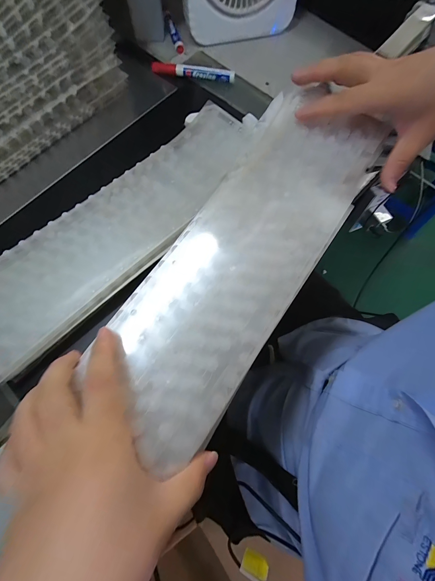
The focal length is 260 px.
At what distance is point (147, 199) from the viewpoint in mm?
323

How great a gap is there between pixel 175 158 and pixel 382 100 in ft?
0.777

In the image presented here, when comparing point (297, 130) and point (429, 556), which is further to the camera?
point (297, 130)

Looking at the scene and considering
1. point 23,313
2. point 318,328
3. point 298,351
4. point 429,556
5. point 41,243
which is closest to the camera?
point 429,556

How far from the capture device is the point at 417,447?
7.37 inches

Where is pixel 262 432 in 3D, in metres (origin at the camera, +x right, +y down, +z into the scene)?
(0.068, 0.216, 0.390)

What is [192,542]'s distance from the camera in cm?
82.7

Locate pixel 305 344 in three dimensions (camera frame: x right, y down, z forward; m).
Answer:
(0.150, 0.091, 0.436)

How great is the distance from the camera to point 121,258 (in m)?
0.290

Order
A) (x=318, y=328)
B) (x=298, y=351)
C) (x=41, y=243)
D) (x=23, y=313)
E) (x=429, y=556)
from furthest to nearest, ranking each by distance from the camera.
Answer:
(x=318, y=328) → (x=298, y=351) → (x=41, y=243) → (x=23, y=313) → (x=429, y=556)

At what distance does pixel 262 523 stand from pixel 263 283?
39.4cm

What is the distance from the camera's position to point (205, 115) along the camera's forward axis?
358 mm

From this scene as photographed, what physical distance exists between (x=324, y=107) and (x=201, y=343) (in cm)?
26.4

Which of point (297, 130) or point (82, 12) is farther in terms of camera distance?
point (82, 12)

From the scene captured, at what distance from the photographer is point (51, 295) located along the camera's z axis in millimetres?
277

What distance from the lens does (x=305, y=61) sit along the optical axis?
50.9cm

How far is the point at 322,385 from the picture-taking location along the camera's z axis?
0.333m

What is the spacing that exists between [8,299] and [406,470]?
38.7cm

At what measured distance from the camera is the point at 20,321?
0.266 metres

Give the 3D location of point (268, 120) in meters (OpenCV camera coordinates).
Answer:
(0.075, -0.250, 0.376)

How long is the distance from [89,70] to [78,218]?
226 mm

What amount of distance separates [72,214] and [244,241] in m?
0.224

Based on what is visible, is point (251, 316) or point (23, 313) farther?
point (23, 313)
